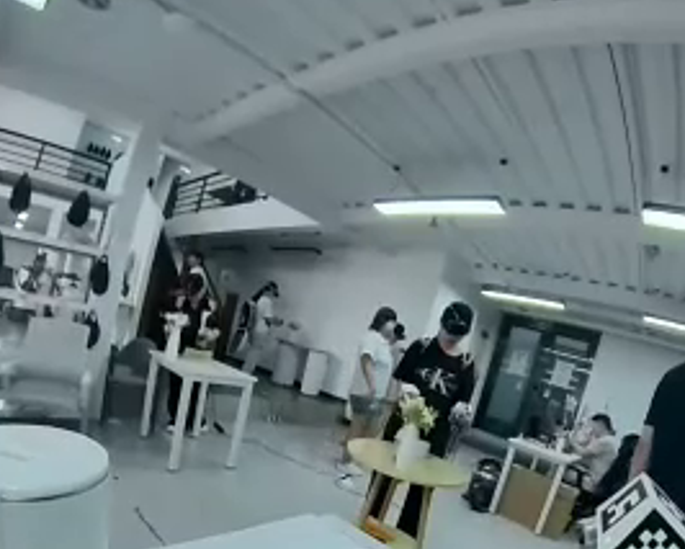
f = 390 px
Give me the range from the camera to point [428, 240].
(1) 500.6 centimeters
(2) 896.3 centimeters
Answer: (1) 500.6 centimeters
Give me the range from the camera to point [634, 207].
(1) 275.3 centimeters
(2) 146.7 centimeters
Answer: (1) 275.3 centimeters
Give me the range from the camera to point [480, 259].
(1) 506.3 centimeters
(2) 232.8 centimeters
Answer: (1) 506.3 centimeters
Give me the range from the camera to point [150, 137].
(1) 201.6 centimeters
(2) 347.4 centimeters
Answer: (2) 347.4 centimeters
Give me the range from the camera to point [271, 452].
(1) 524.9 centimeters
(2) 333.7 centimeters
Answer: (2) 333.7 centimeters
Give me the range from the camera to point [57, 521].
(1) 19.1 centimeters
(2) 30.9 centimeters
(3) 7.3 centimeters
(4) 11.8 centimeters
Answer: (1) 19.1 centimeters
